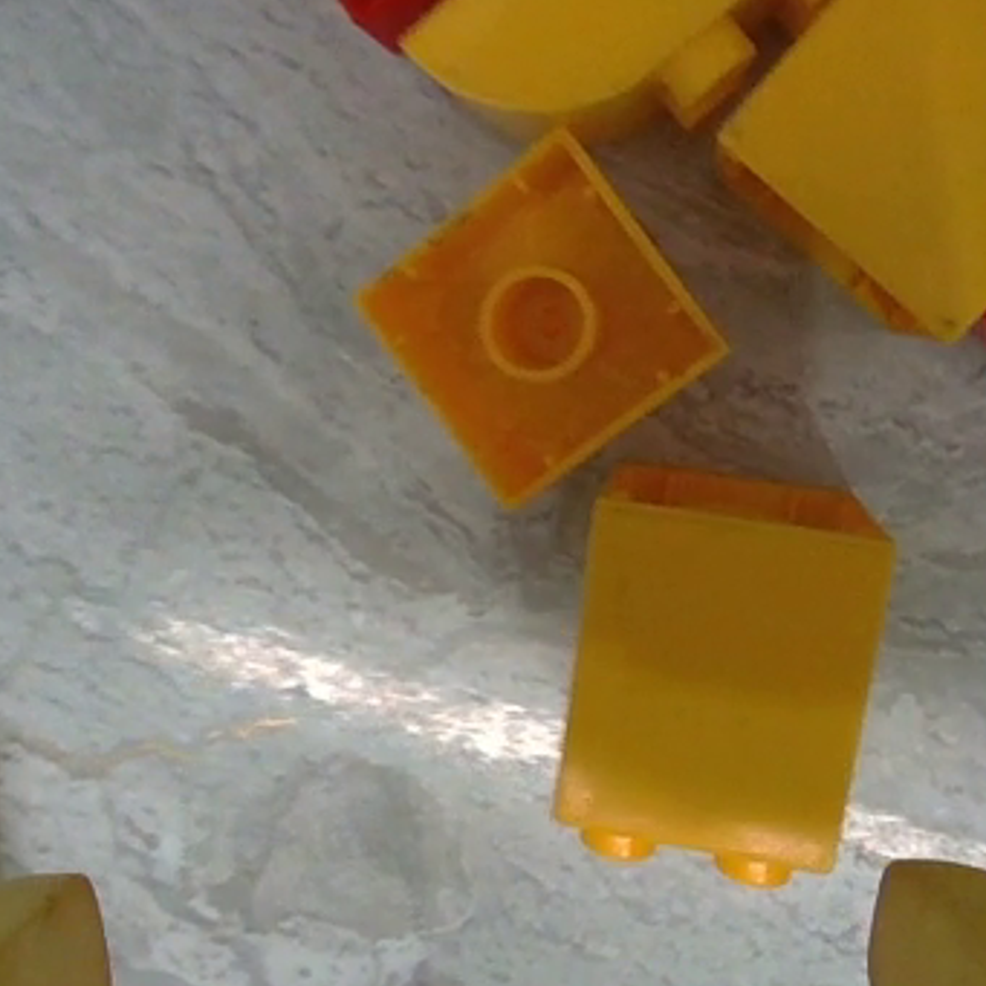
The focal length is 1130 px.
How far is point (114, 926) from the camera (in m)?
0.179
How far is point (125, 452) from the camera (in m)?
0.165
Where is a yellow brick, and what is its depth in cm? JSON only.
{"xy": [721, 672], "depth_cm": 12.2}
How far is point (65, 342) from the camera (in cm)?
16.4
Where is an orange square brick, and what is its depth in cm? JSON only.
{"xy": [542, 345], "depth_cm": 13.4}
